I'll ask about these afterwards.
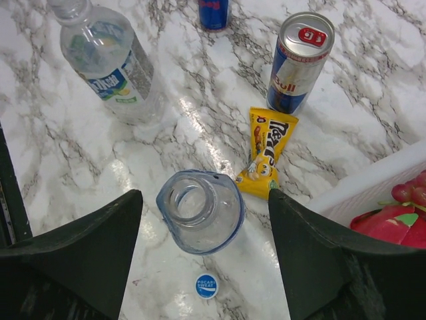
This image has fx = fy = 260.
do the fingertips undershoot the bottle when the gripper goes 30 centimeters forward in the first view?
Nope.
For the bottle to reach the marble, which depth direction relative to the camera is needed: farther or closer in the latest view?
Farther.
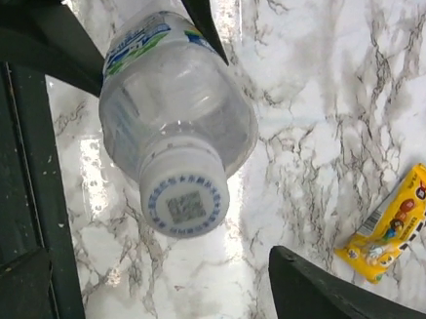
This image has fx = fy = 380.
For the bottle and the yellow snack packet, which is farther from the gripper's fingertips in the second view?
The yellow snack packet.
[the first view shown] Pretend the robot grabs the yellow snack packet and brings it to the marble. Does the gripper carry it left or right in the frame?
Left.
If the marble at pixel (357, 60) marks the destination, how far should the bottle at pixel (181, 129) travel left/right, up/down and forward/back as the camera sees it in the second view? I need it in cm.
Right: 16.2 centimeters, up: 10.1 centimeters and forward: 20.0 centimeters.
